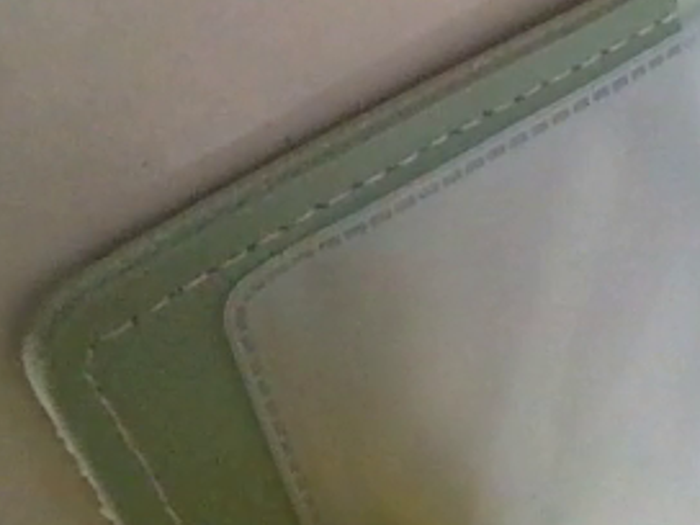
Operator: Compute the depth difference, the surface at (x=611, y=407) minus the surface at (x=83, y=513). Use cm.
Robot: The surface at (x=611, y=407) is 2.5 centimetres farther back.
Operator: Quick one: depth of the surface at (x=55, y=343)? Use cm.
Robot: It's about 6.7 centimetres away.
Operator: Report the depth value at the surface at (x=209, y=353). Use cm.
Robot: It's 7.3 centimetres away.
